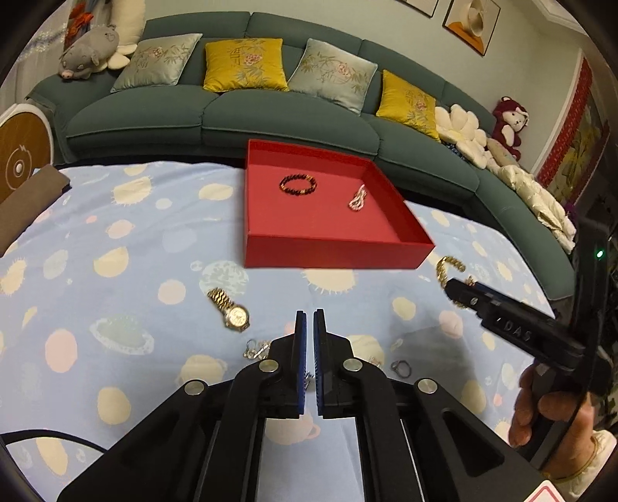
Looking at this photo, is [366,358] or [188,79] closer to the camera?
[366,358]

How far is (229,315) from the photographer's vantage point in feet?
0.650

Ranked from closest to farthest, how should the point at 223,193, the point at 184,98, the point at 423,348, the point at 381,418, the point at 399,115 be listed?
the point at 381,418
the point at 423,348
the point at 223,193
the point at 184,98
the point at 399,115

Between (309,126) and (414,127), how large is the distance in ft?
2.335

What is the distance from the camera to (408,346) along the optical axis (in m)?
0.235

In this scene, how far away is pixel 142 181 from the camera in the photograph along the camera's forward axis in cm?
28.8

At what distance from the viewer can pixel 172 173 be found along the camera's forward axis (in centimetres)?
32.1

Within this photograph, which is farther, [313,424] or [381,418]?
[313,424]

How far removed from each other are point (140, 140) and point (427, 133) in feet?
4.699

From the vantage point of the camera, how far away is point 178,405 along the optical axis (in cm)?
5.4

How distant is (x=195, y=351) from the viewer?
17.6cm

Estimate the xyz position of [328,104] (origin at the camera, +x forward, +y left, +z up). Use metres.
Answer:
(0.960, -0.088, 0.731)

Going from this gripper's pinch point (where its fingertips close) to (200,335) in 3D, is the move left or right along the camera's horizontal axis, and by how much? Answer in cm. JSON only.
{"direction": "left", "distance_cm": 9.6}

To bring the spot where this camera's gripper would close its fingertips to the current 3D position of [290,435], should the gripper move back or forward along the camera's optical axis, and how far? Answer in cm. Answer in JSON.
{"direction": "forward", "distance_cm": 2.0}

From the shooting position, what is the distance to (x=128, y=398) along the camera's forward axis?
125 millimetres

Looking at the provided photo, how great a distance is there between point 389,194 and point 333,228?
0.438 ft

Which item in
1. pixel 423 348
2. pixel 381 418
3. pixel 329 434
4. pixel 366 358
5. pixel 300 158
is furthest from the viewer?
pixel 300 158

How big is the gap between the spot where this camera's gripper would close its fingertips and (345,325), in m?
0.115

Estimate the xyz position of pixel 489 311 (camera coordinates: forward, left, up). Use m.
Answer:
(0.123, -0.118, -0.034)

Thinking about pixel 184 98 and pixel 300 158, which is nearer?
pixel 300 158

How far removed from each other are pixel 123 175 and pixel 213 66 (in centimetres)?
96.8

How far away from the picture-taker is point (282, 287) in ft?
0.809

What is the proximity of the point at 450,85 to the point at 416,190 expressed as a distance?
110.2 centimetres

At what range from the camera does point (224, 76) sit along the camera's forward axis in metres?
0.823

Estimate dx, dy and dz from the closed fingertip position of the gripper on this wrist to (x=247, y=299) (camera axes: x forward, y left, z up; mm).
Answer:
(95, 61, -4)

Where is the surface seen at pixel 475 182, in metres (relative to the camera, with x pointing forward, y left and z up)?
(1.052, -0.921, 0.428)

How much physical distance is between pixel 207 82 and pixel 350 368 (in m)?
1.255
